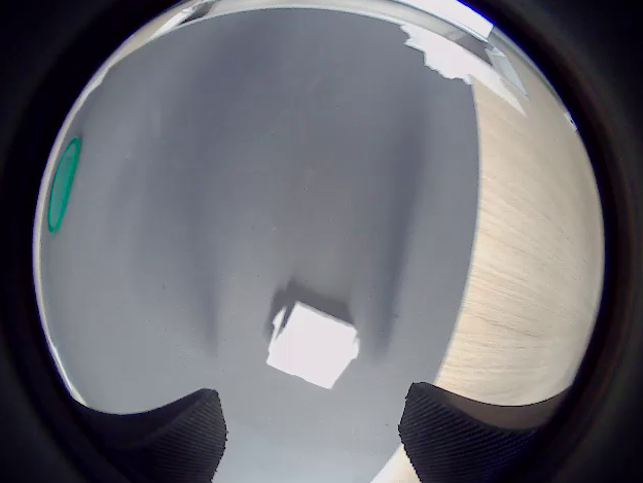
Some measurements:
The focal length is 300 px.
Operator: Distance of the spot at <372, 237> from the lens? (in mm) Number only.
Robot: 106
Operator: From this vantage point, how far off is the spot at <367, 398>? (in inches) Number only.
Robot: 4.1
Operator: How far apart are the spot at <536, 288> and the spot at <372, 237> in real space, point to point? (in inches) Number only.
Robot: 4.1
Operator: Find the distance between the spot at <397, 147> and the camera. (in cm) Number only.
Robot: 10.8
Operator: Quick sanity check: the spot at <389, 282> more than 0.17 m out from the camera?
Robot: no
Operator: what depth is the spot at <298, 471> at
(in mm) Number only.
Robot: 101
